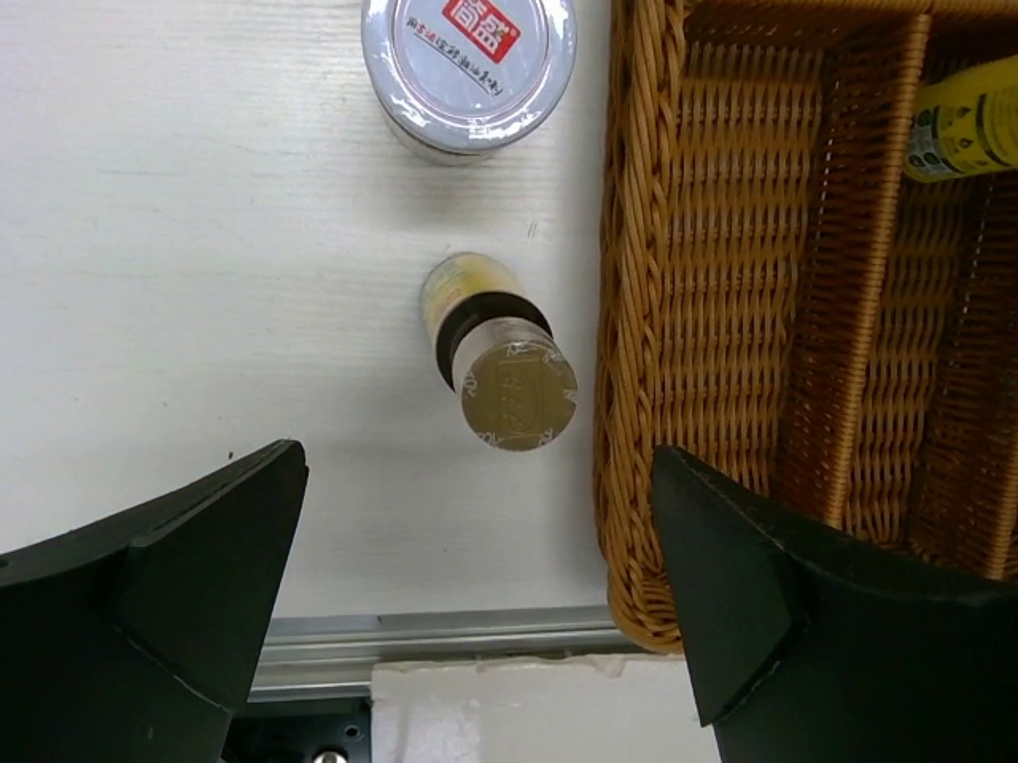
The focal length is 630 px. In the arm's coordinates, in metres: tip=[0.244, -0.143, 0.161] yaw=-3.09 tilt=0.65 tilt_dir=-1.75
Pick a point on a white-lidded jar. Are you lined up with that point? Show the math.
White-lidded jar: at (468, 72)
Where the gripper would land if lowered straight down: (434, 342)
Error right in the picture ~ 0.006 m
Error up in the picture ~ 0.096 m
Picture right, in the arm's axes = (cos(yaw), sin(yaw)) = (cos(-3.09), sin(-3.09)) = (-0.999, -0.052)
Picture up, in the arm's axes = (-sin(yaw), cos(yaw)) = (0.052, -0.999)
Move = error right * picture right + error up * picture up = 0.006 * (-0.999, -0.052) + 0.096 * (0.052, -0.999) = (-0.001, -0.096) m
Goal = tip + move = (0.244, -0.143) + (-0.001, -0.096) = (0.243, -0.239) m
Length of the move = sqrt((-0.001)**2 + (-0.096)**2) = 0.096 m
Lined up (within 0.02 m)? 0.096 >= 0.02, so no
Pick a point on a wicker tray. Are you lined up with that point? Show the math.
Wicker tray: at (757, 350)
Where the gripper would land if lowered straight down: (434, 342)
Error right in the picture ~ 0.159 m
Error up in the picture ~ -0.007 m
Picture right, in the arm's axes = (cos(yaw), sin(yaw)) = (cos(-3.09), sin(-3.09)) = (-0.999, -0.052)
Picture up, in the arm's axes = (-sin(yaw), cos(yaw)) = (0.052, -0.999)
Move = error right * picture right + error up * picture up = 0.159 * (-0.999, -0.052) + (-0.007) * (0.052, -0.999) = (-0.159, -0.001) m
Goal = tip + move = (0.244, -0.143) + (-0.159, -0.001) = (0.085, -0.144) m
Length of the move = sqrt((-0.159)**2 + (-0.001)**2) = 0.159 m
Lined up (within 0.02 m)? 0.159 >= 0.02, so no
